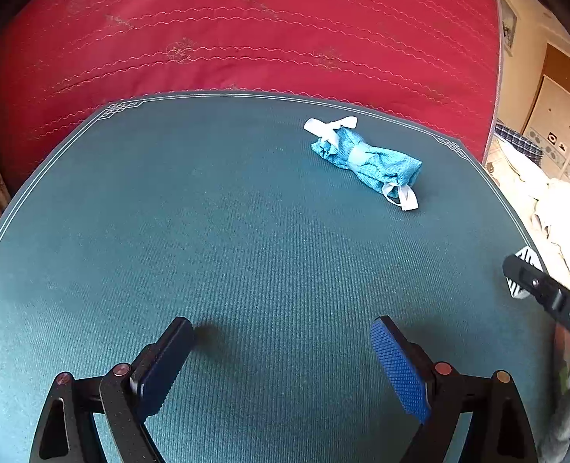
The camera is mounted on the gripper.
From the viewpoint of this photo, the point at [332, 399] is 4.0 inches away.
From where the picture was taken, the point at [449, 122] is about 20.7 inches away.
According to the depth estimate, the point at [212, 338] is 4.5 inches from the camera.
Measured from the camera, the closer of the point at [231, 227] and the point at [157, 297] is the point at [157, 297].
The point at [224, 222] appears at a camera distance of 6.7 inches.
